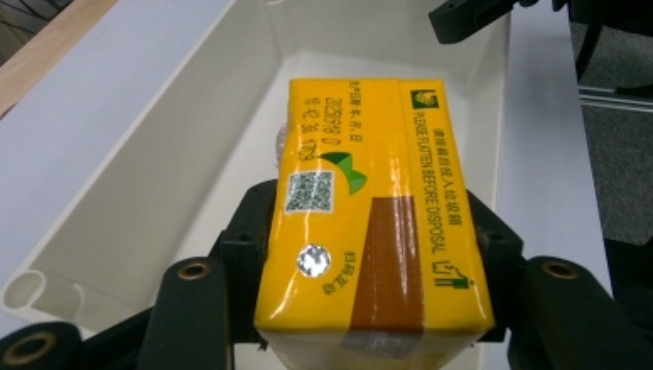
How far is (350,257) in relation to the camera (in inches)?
2.86

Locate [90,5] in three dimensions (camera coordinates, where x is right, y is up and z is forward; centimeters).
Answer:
(-30.1, 22.8, 45.6)

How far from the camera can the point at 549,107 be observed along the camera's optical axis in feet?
0.968

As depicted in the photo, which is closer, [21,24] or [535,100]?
[535,100]

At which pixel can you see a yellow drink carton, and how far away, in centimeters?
[373,239], 7.5 centimeters

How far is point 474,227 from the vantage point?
81mm

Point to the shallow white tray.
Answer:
[129,179]

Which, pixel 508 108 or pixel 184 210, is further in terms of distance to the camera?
pixel 508 108

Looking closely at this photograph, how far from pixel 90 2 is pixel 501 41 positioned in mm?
492

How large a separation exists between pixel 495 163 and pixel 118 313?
0.787ft

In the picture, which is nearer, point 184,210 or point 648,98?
point 184,210

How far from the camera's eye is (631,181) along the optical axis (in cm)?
103.2

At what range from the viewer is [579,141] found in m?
0.277

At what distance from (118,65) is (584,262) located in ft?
1.390

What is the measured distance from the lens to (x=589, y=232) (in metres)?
0.233

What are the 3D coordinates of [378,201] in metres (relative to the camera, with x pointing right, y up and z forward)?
(0.011, -0.004, 0.079)

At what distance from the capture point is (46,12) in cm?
138.7

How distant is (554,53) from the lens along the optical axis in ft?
1.073

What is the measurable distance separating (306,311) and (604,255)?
23.4 cm
